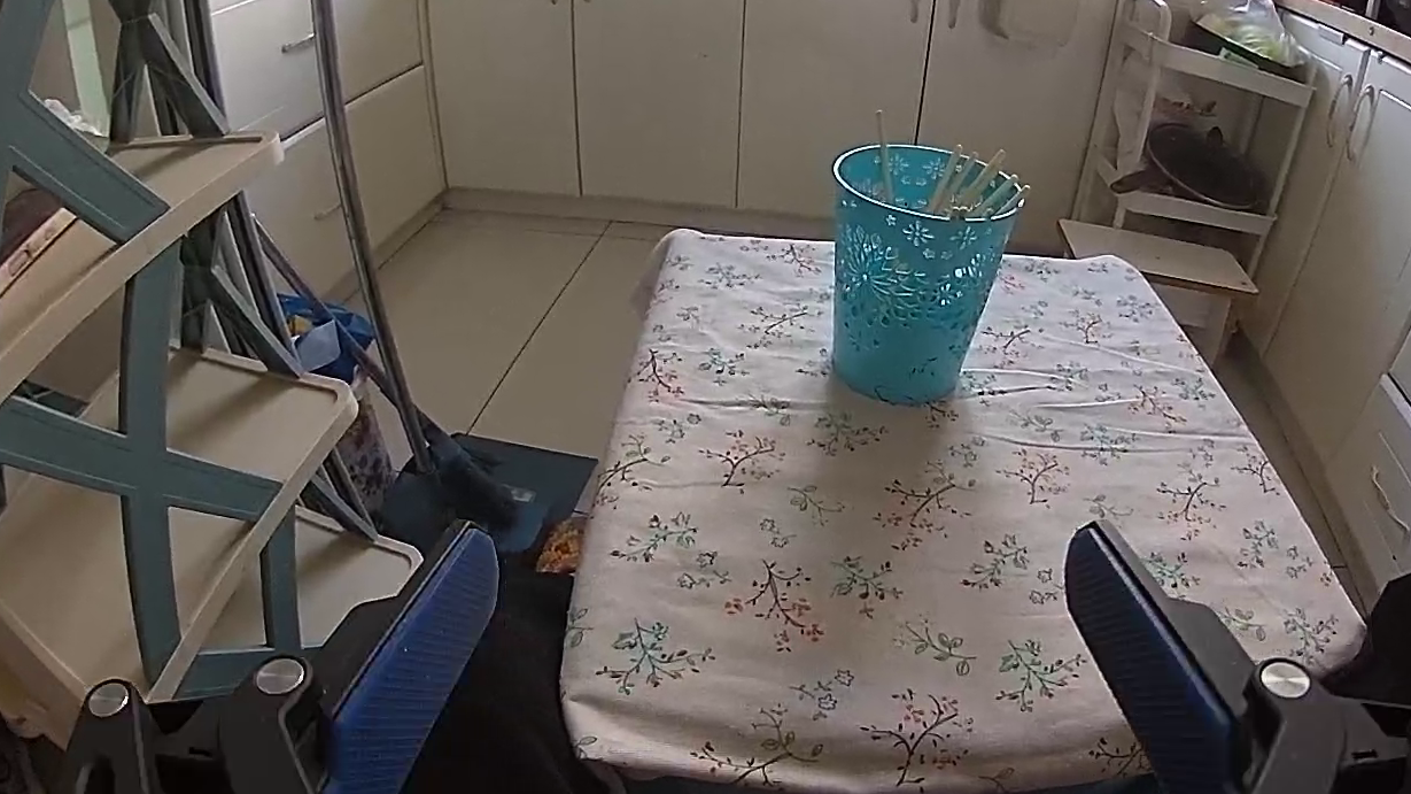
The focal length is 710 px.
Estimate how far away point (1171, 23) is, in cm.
109.0
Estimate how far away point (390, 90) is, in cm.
131.9
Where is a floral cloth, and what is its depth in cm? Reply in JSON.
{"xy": [816, 595], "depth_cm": 37.6}
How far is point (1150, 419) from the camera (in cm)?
51.6
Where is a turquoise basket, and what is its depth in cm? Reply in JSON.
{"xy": [912, 279], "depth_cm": 45.6}
